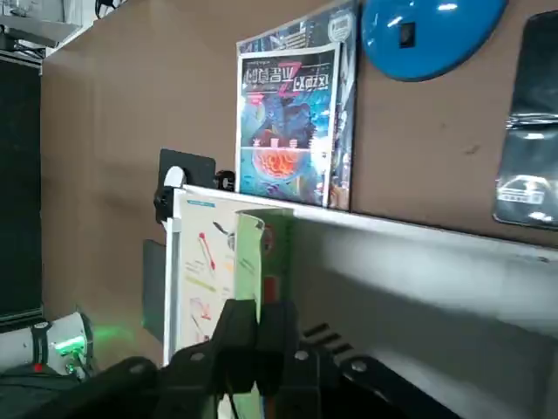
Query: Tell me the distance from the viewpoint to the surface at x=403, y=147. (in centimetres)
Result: 35.1 cm
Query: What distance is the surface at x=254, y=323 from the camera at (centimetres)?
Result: 12.6 cm
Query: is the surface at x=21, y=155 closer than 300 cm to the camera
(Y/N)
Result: Y
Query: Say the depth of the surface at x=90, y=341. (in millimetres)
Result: 1127 mm
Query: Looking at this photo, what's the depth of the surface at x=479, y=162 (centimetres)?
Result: 30.0 cm
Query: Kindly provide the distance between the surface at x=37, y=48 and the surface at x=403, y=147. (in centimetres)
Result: 192.6 cm
